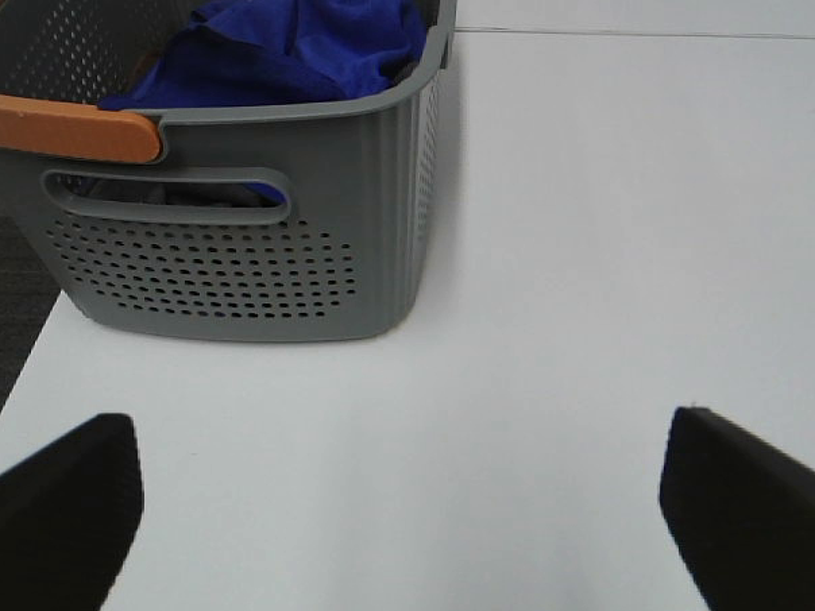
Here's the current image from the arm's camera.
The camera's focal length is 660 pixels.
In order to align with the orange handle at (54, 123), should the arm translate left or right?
Left.
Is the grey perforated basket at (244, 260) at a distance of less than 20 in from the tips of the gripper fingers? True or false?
True.
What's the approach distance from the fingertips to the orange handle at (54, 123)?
19.4 cm.
